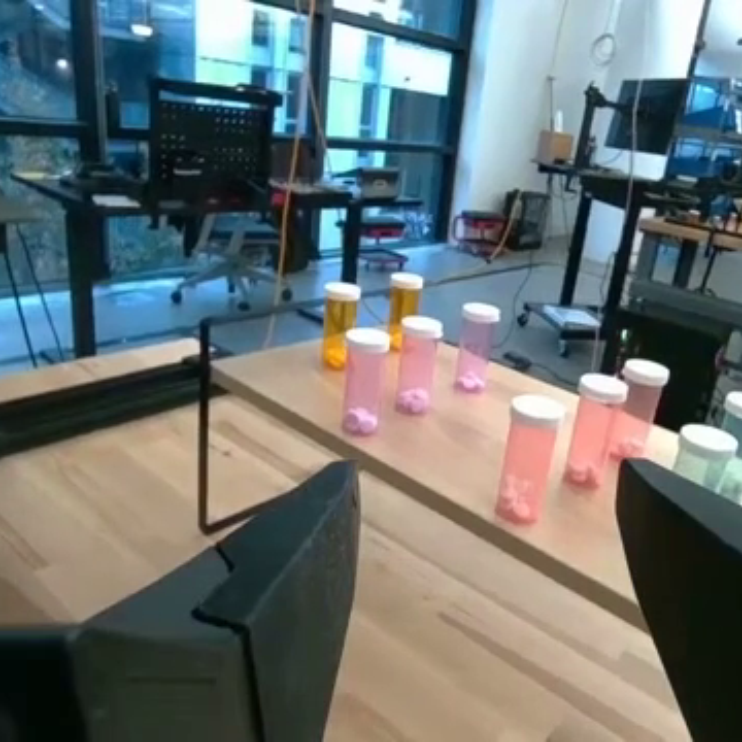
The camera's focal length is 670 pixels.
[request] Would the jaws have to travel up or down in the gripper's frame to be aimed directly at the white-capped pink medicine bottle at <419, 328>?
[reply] down
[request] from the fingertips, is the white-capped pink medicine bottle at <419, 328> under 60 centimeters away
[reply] yes
